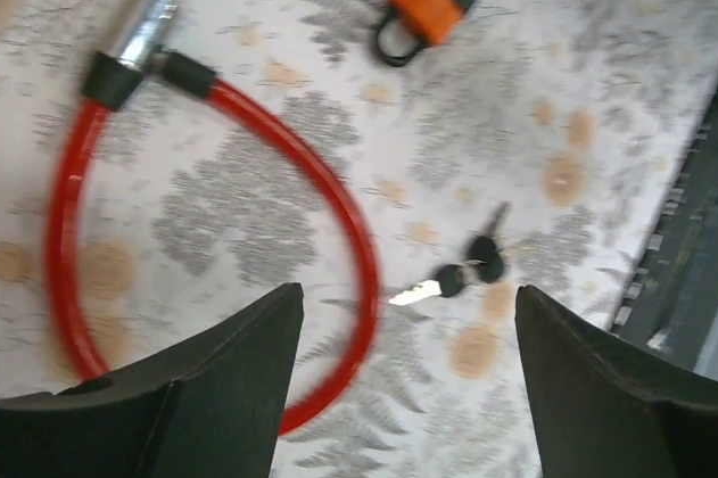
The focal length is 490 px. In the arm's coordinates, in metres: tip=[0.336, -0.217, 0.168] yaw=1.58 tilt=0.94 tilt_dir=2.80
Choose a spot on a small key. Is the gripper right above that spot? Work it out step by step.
Small key: at (445, 286)
Where the gripper would land: (299, 258)
Gap right in the image ≈ 0.099 m
Gap up in the image ≈ -0.022 m
Image right, in the arm's axes = (cos(yaw), sin(yaw)) = (cos(1.58), sin(1.58)) = (-0.009, 1.000)
Image up, in the arm's axes = (-sin(yaw), cos(yaw)) = (-1.000, -0.009)
Move = gap right · image right + gap up · image up = 0.099 · (-0.009, 1.000) + (-0.022) · (-1.000, -0.009) = (0.021, 0.099) m
Target = tip + move = (0.336, -0.217) + (0.021, 0.099) = (0.357, -0.118) m
Length of the move = √(0.021² + 0.099²) = 0.101 m
Lined up (within 0.02 m)? 0.101 ≥ 0.02, so no
